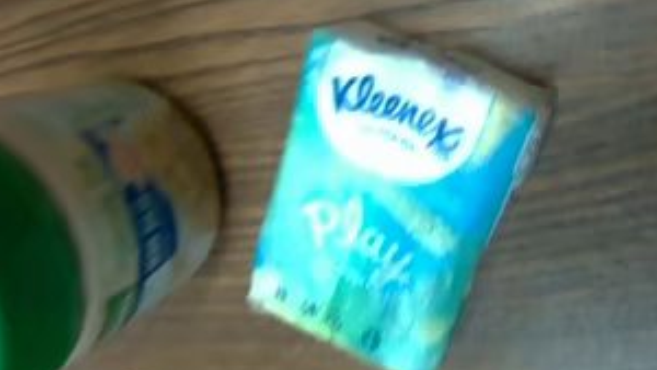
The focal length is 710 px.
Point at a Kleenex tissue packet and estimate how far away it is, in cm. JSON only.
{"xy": [419, 123], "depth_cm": 14.7}
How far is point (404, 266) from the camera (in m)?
0.157
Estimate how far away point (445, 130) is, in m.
0.146
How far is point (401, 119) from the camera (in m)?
0.148
